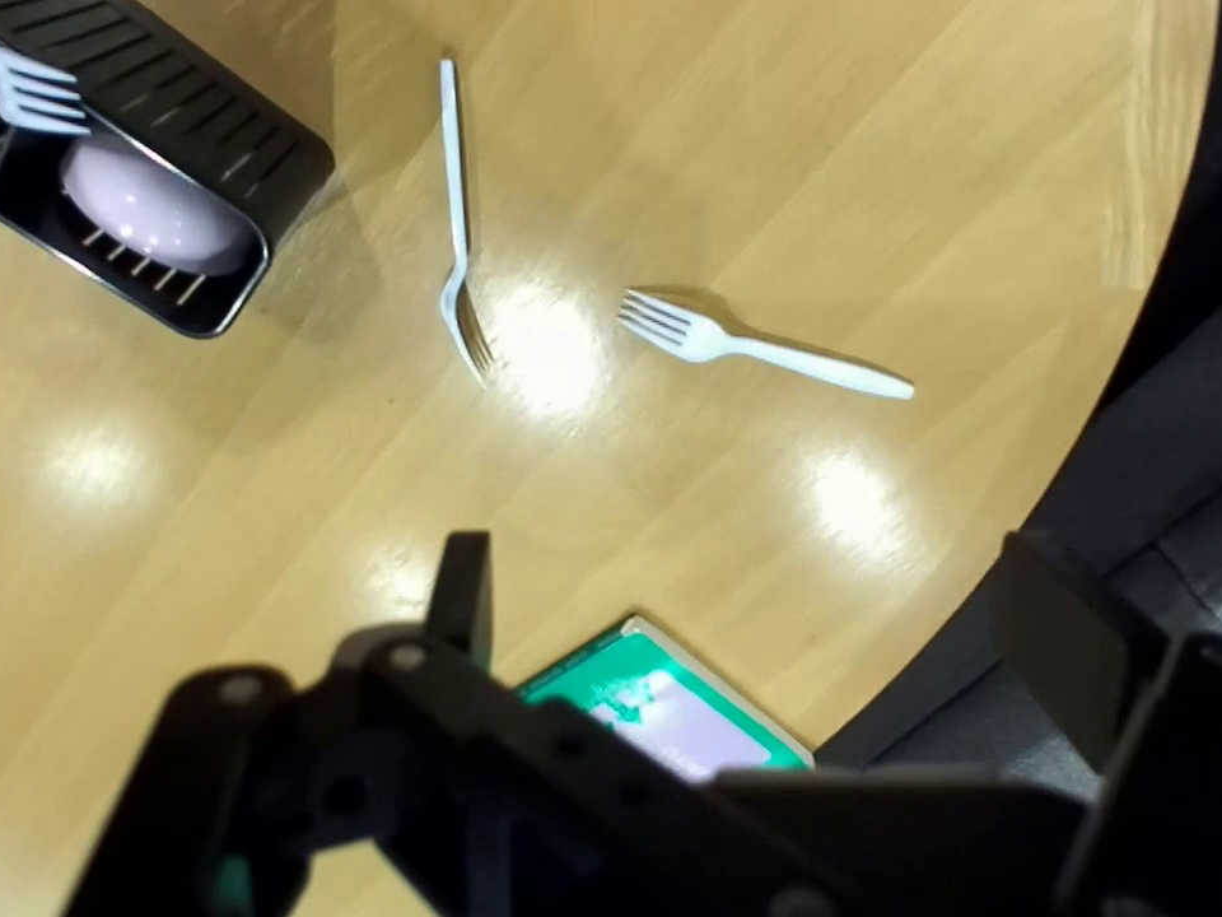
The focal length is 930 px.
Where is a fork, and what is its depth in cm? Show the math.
Position in the image: (662, 322)
Opposite edges: (620, 312), (876, 395)
Size in pixels = sqrt((876 - 620)**2 + (395 - 312)**2) = 269 px
Actual size ~ 14.3 cm
Distance = focal length * actual size / size in pixels = 930 * 14.3 / 269 = 49.4 cm
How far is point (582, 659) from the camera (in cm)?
60.4
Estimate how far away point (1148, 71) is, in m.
0.40
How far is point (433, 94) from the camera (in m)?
0.42
